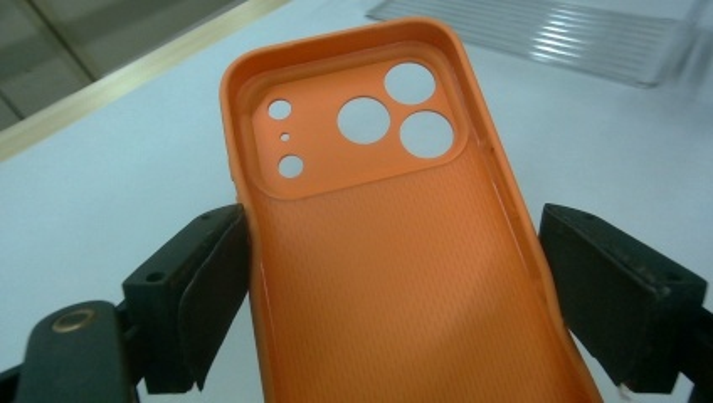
### distance point (194, 83) and the orange phone case located at (379, 227)
Approx. 292 mm

### Measure the straight-line distance from point (227, 375) to point (633, 76).
Approx. 309 mm

### Give the depth of point (633, 76) relative to the camera.
Approx. 249 mm

### Can you tell how far the orange phone case located at (379, 227) is from the camera?
Approx. 95 mm

